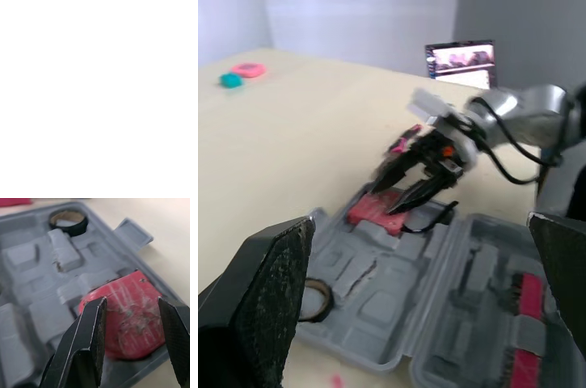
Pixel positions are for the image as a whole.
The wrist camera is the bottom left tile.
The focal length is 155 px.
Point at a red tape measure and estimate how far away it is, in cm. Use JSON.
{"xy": [129, 317], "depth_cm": 9.8}
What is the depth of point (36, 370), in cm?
8.8
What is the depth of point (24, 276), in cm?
14.4
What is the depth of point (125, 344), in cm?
9.1
